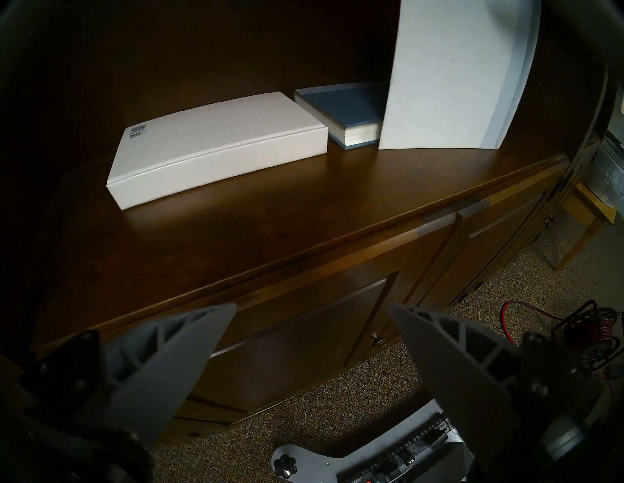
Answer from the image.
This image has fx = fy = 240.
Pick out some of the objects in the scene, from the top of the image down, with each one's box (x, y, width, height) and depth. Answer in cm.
1. white box: [379, 0, 161, 149], 22.8 cm
2. blue book: [295, 82, 94, 67], 29.5 cm
3. white box: [107, 92, 221, 117], 22.3 cm
4. wooden cabinet: [408, 160, 161, 150], 30.5 cm
5. wooden cabinet: [347, 210, 110, 157], 23.5 cm
6. wooden cabinet: [191, 279, 195, 134], 32.0 cm
7. wooden cabinet: [176, 397, 71, 32], 32.3 cm
8. wooden cabinet: [164, 418, 64, 19], 43.5 cm

